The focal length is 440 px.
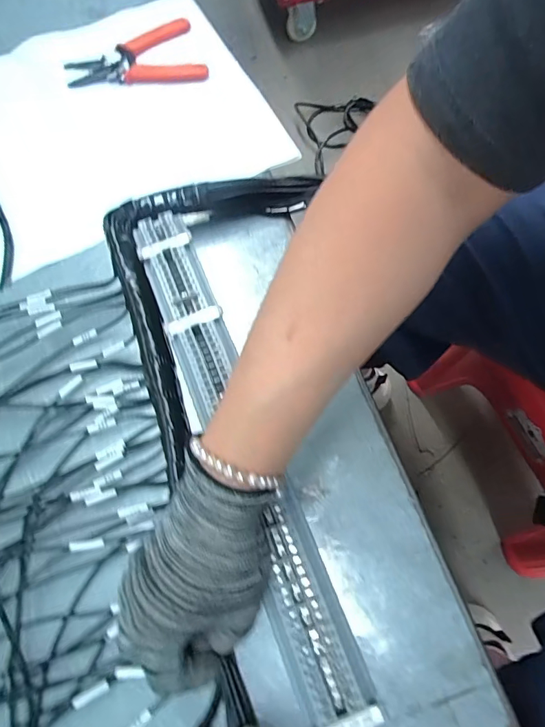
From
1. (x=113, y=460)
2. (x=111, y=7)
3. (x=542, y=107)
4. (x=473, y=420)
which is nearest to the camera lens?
(x=542, y=107)

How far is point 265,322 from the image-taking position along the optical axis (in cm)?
22.6

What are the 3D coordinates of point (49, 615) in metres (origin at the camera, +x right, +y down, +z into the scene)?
(-0.147, 0.167, 0.294)

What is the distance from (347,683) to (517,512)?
0.60 m

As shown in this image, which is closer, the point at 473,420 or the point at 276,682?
the point at 276,682

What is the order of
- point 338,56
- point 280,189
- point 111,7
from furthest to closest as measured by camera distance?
point 338,56 > point 111,7 > point 280,189

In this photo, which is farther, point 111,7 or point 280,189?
point 111,7

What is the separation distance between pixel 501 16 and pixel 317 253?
110 millimetres

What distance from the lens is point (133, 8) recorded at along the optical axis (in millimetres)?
532

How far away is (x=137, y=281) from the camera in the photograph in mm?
354

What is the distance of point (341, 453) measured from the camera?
331mm

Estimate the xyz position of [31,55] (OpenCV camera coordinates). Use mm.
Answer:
(-272, -349, 500)

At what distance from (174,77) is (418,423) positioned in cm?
62.0

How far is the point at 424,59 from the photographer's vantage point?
186mm

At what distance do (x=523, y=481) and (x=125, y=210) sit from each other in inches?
28.62

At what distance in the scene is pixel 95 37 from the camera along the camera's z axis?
0.51m

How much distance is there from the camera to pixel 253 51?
3.857 feet

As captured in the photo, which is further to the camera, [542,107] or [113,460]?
[113,460]

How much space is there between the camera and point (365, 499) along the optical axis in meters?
0.32

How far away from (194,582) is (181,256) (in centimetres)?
23.1

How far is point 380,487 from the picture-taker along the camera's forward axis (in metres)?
0.32

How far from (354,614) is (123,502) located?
0.585ft

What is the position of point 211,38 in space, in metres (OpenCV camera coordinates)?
(-0.069, -0.373, 0.500)
